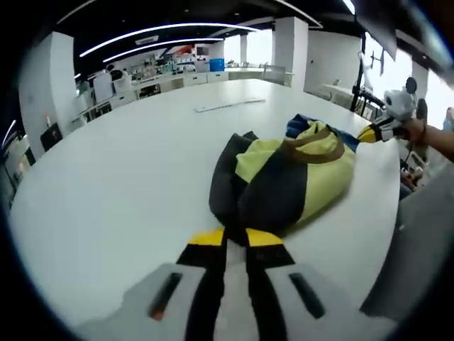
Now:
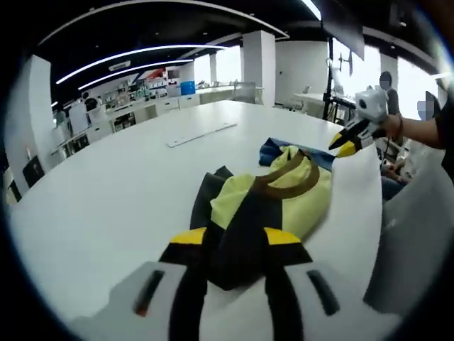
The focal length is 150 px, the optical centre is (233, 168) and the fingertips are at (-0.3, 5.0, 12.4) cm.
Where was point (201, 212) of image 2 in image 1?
[225, 170]
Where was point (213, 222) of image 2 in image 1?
[237, 174]
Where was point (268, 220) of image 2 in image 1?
[292, 181]
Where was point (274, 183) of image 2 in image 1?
[301, 148]
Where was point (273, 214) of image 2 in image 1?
[298, 176]
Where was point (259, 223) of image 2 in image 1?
[283, 183]
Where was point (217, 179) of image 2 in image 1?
[244, 139]
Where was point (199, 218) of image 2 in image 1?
[223, 174]
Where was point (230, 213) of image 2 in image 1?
[255, 168]
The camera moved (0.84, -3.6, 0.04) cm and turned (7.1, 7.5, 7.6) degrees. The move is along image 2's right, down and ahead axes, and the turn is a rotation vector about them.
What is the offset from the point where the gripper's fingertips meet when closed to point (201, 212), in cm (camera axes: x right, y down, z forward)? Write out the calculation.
Match in image 1: (225, 170)
Lens distortion: too large to triangulate
Estimated depth ≈ 21.5 cm
Right of the camera ≈ -4.7 cm
Down from the camera ≈ 6.7 cm
Offset = (right, down, depth) - fingertips = (-4.7, 6.7, 21.5) - (-0.3, 5.0, 12.4) = (-4.4, 1.7, 9.1) cm
Between the fingers? no
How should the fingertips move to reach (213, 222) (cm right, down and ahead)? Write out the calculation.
Match in image 1: (237, 174)
Lens distortion: small
Corrected for the turn = (237, 174) rotated by (-7.1, -7.5, -7.6) degrees = (219, 194)
Shift in y = 194 - 222 = -28 px
Pixels from centre = 194 - 168 = 26 px
Depth = (focal length × move down - pixels from centre × move ahead) / shift = (150 × (-3.6) - 26 × 0.04) / (-28) = (-540 - 1.04) / (-28) = -541.04 / (-28) = 19.3 cm
Right of the camera ≈ -2.6 cm
Down from the camera ≈ 7.2 cm
Offset = (right, down, depth) - fingertips = (-2.6, 7.2, 19.3) - (-0.3, 5.0, 12.4) = (-2.3, 2.2, 6.9) cm
Between the fingers? no
